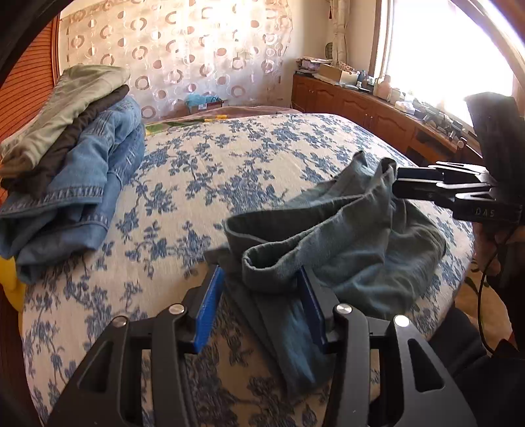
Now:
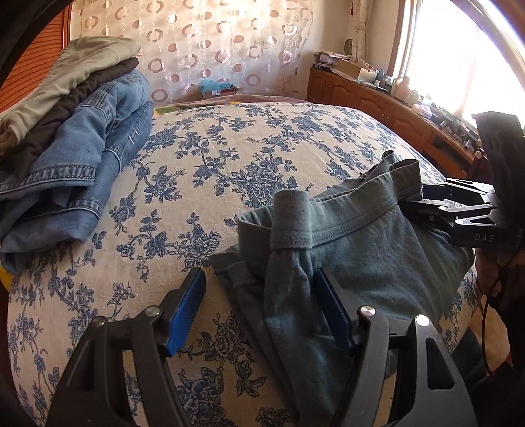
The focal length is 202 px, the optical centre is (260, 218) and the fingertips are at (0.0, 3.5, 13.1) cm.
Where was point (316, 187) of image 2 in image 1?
[292, 191]
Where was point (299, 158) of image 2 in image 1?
[277, 167]
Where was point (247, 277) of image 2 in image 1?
[234, 268]
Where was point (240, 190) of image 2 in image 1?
[225, 199]
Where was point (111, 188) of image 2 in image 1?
[115, 204]
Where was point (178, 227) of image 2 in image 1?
[175, 233]
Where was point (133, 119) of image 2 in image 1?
[129, 141]
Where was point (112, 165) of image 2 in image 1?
[115, 185]
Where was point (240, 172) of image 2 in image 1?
[225, 184]
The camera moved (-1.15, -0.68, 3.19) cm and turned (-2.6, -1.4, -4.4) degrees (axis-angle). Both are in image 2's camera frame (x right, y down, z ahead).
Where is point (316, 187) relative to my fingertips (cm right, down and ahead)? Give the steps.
In image 1: (292, 191)
Lens distortion: too large to triangulate
Depth by eye ≈ 19.5 cm
Right of the camera ≈ 5.6 cm
Down from the camera ≈ -3.1 cm
Offset = (right, down, depth) - fingertips = (5.6, -3.1, 19.5) - (0.0, 3.5, 13.1) = (5.6, -6.6, 6.4) cm
Between the fingers? no
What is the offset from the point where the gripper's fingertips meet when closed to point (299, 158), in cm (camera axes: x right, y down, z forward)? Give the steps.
In image 1: (277, 167)
Lens distortion: too large to triangulate
Depth by eye ≈ 22.8 cm
Right of the camera ≈ 4.6 cm
Down from the camera ≈ -7.1 cm
Offset = (right, down, depth) - fingertips = (4.6, -7.1, 22.8) - (0.0, 3.5, 13.1) = (4.6, -10.6, 9.7) cm
Between the fingers? no
